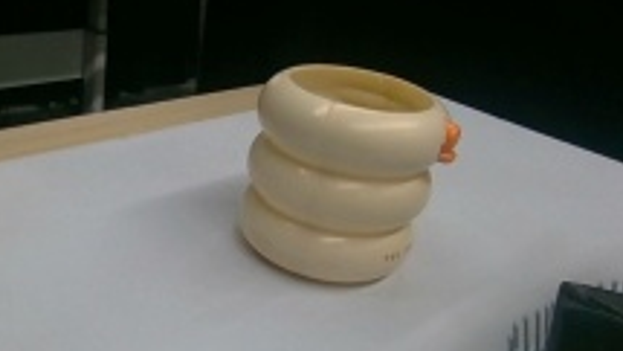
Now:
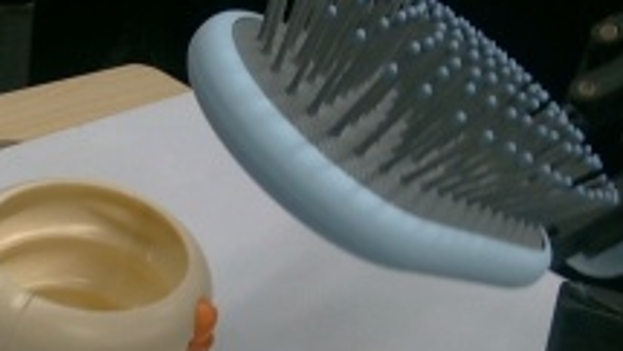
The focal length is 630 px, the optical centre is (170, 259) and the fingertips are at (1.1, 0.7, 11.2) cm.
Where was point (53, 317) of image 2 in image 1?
[348, 118]
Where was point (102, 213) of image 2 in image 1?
[358, 82]
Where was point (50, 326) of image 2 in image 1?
[346, 125]
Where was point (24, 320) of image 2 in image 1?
[326, 123]
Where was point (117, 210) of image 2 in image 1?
[368, 81]
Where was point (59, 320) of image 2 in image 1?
[352, 120]
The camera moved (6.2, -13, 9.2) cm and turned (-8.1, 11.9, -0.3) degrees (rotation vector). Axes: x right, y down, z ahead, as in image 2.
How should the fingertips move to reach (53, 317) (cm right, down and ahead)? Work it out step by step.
In image 1: (348, 118)
Lens distortion: small
Without the rotation = (348, 118) rotated by (8.1, -11.9, 0.3) degrees = (218, 28)
Disparity in y = 28 - 317 = -289 px
Pixels from centre = 28 - 259 = -231 px
Depth = (focal length · move down - pixels from centre · move ahead) / disparity = (630 · (-13) - (-231) · 9.2) / (-289) = (-8190 - (-2125.2)) / (-289) = -6064.8 / (-289) = 21.0 cm
Right of the camera = (x - centre x) · depth / focal length = (53 - 170) · 21.0 / 630 = -3.9 cm
Down from the camera = (y - centre y) · depth / focal length = (317 - 259) · 21.0 / 630 = 1.9 cm
Offset = (right, down, depth) - fingertips = (-3.9, 1.9, 21.0) - (1.1, 0.7, 11.2) = (-5.0, 1.2, 9.8) cm
Between the fingers? no
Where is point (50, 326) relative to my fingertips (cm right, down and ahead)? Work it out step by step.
In image 1: (346, 125)
Lens distortion: small
Without the rotation = (346, 125) rotated by (8.1, -11.9, 0.3) degrees = (216, 35)
Disparity in y = 35 - 326 = -291 px
Pixels from centre = 35 - 259 = -224 px
Depth = (focal length · move down - pixels from centre · move ahead) / disparity = (630 · (-13) - (-224) · 9.2) / (-291) = (-8190 - (-2060.8)) / (-291) = -6129.2 / (-291) = 21.1 cm
Right of the camera = (x - centre x) · depth / focal length = (50 - 170) · 21.1 / 630 = -4.0 cm
Down from the camera = (y - centre y) · depth / focal length = (326 - 259) · 21.1 / 630 = 2.2 cm
Offset = (right, down, depth) - fingertips = (-4.0, 2.2, 21.1) - (1.1, 0.7, 11.2) = (-5.1, 1.5, 9.9) cm
Between the fingers? no
